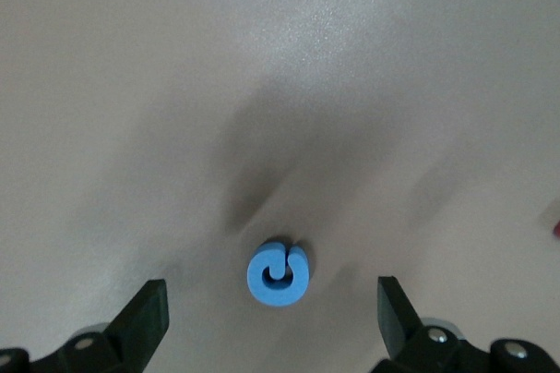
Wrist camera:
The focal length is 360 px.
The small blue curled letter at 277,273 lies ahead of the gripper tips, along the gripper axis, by 1.7 centimeters.
